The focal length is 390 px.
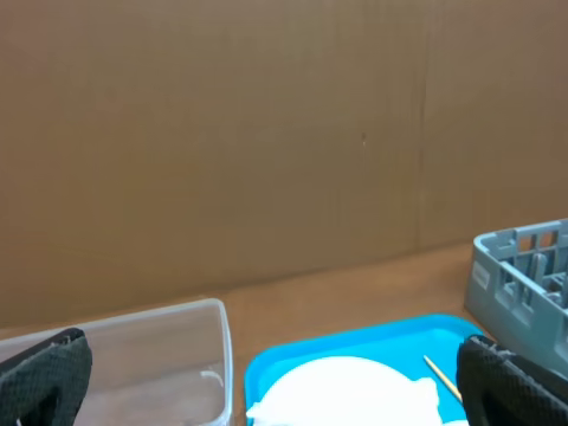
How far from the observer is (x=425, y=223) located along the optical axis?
686 millimetres

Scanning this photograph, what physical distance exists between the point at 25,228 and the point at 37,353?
2.066ft

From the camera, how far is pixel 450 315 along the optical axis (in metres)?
0.548

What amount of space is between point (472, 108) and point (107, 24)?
1.798 feet

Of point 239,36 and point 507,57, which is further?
point 507,57

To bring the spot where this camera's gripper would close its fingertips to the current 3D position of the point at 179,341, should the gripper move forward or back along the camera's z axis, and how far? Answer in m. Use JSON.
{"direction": "forward", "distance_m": 0.388}

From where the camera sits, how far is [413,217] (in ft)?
2.218

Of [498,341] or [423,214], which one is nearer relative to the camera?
[498,341]

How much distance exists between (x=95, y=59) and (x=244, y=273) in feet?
1.309

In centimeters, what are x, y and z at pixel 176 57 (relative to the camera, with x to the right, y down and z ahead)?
(-14.6, -21.2, 52.0)

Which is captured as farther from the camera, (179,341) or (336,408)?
(179,341)

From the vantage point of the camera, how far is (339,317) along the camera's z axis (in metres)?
0.572

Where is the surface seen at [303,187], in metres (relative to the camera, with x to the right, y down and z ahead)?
(0.031, -0.041, 0.623)

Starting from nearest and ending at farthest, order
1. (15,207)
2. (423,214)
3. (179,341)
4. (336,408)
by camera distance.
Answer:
(336,408) < (179,341) < (15,207) < (423,214)

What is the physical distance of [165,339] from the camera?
47.9 cm

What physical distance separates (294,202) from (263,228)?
68 mm

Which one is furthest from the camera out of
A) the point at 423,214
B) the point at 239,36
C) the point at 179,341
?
the point at 423,214

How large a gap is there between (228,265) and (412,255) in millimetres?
333

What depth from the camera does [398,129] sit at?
607 millimetres

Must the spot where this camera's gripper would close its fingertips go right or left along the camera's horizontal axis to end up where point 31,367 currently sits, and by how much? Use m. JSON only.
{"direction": "left", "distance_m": 0.045}

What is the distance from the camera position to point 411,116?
0.602 m

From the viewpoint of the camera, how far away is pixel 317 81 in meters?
0.559

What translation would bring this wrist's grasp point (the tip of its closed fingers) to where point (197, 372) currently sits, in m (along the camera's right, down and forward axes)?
(-0.112, 0.176, 0.406)

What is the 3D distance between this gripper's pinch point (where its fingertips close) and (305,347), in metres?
0.437

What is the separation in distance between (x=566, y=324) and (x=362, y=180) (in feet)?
1.094

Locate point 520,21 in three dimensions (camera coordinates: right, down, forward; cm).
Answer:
(34.7, -28.1, 56.9)

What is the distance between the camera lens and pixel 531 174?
0.678m
